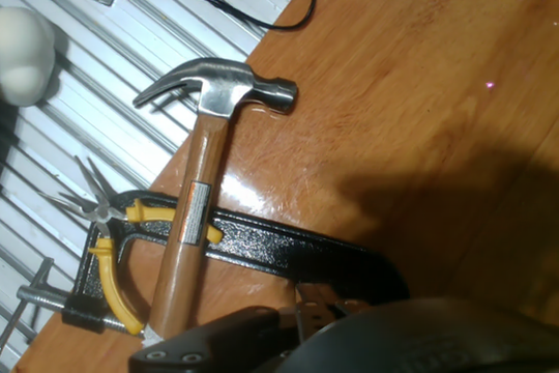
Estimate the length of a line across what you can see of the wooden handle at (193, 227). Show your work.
Real size ≈ 2.9 cm
Opposite edges: (173, 223), (206, 231)
Size in pixels = √((206 - 173)² + (231 - 223)²) = 34 px
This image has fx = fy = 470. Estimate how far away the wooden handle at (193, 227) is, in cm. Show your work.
Distance = focal length · real size / size in pixels = 470 · 2.9 / 34 = 40.1 cm
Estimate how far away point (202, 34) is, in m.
0.444
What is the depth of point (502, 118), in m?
0.416
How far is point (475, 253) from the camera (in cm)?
41.9
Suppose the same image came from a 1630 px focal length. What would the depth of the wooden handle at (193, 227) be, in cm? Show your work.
Distance = focal length · real size / size in pixels = 1630 · 2.9 / 34 = 139.0 cm
